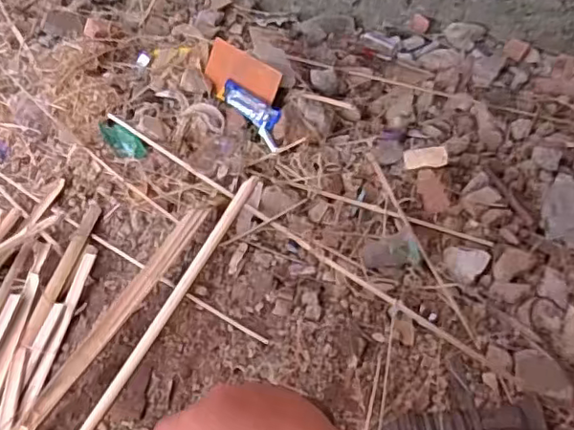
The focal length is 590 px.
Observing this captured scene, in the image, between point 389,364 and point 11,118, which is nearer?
point 389,364

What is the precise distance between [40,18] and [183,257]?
811 mm

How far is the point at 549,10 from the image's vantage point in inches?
56.01

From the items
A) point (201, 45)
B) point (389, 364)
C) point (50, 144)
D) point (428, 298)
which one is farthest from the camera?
point (201, 45)

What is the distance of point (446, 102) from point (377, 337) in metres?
0.603

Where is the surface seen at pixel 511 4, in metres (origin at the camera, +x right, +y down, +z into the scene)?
(0.519, -0.492, 1.428)

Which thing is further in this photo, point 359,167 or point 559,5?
point 559,5

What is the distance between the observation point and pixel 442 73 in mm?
1399

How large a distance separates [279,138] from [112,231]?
14.41 inches

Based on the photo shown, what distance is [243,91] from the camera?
4.009 ft

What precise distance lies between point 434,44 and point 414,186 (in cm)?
49.8

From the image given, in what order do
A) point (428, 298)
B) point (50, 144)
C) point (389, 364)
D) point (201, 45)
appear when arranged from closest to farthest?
point (389, 364) → point (428, 298) → point (50, 144) → point (201, 45)

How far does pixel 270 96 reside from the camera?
1.183m

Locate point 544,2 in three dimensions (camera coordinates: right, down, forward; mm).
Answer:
(588, -489, 1413)

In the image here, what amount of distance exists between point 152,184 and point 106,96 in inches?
9.77

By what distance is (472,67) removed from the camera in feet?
4.665

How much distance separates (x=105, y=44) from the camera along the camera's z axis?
1356mm

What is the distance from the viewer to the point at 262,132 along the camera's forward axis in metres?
1.161

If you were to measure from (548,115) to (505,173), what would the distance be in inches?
8.23

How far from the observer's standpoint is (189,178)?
3.664ft

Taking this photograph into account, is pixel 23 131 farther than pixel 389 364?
Yes

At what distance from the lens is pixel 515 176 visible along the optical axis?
121.3cm

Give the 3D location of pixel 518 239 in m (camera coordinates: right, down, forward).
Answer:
(0.409, 0.043, 1.097)
